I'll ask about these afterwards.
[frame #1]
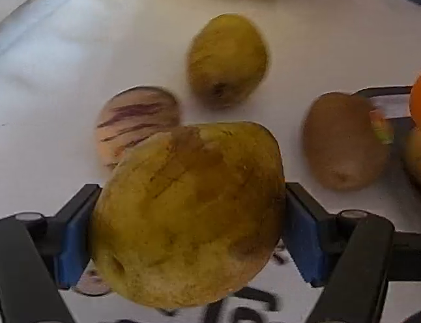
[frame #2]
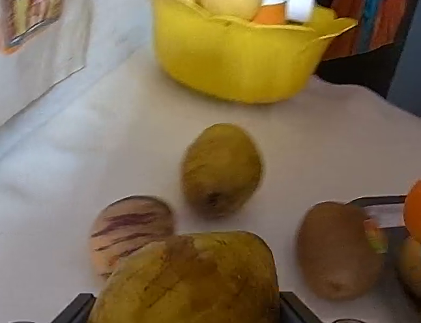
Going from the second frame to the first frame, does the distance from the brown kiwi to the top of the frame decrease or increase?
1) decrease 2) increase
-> 1)
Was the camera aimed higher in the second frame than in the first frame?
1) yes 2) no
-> 1)
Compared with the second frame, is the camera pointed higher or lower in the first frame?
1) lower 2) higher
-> 1)
